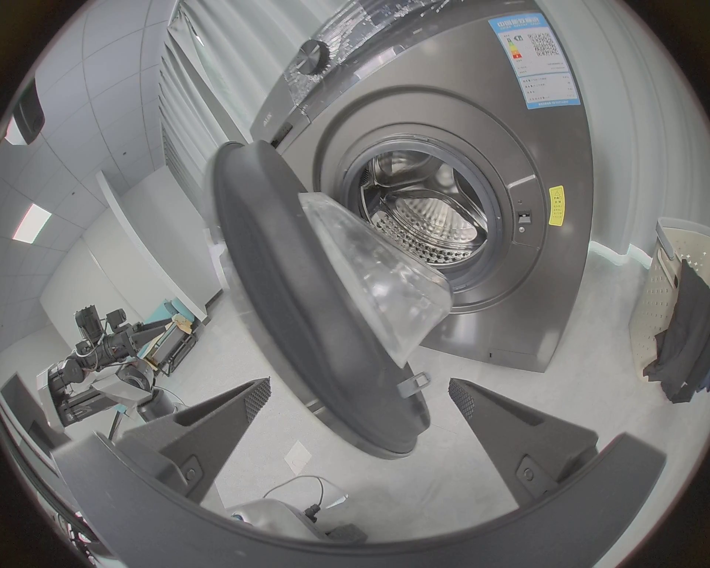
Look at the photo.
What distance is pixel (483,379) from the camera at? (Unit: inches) 18.2 in
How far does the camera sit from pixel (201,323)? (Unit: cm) 227.7 cm
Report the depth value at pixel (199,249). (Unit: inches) 101.9 in
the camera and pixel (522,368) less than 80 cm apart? yep
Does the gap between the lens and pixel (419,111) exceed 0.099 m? yep
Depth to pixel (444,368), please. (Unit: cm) 55.5 cm
